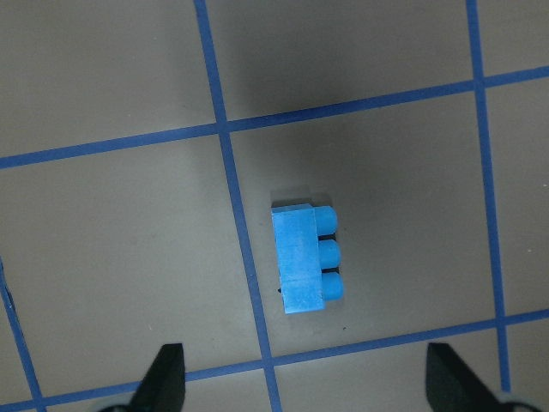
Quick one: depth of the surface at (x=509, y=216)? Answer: 39.0 centimeters
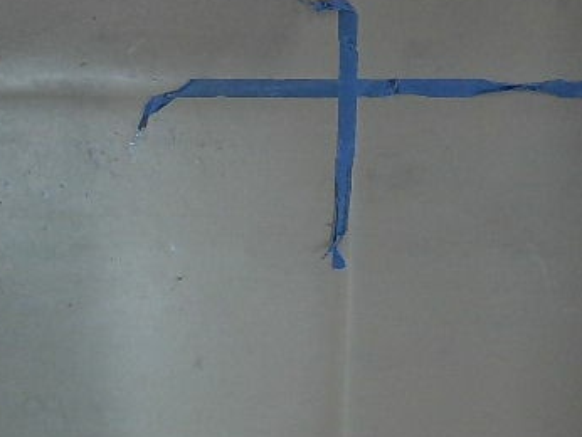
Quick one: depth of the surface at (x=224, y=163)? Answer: 44.1 centimeters
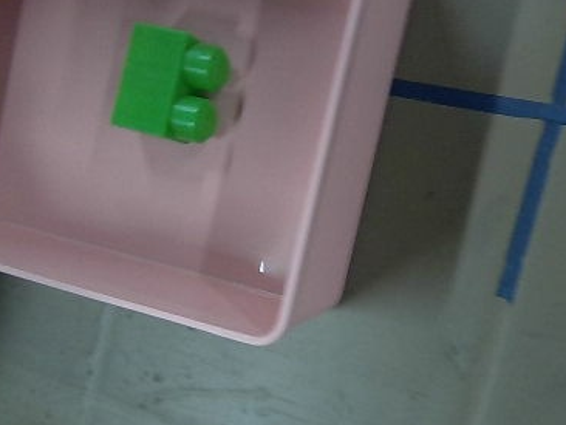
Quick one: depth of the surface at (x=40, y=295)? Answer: 51.0 centimeters
